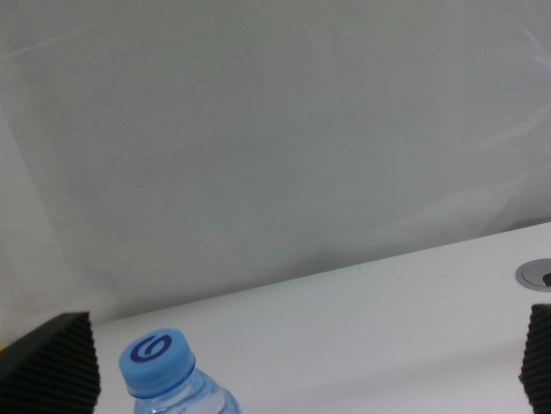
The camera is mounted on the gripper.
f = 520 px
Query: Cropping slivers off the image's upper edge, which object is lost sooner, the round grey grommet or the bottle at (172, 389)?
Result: The round grey grommet
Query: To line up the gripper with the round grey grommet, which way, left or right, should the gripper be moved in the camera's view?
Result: Right
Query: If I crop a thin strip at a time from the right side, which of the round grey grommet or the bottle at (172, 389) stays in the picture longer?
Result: The bottle
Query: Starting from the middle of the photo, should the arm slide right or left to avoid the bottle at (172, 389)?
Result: Right
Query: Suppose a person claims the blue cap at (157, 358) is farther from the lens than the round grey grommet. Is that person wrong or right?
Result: Wrong
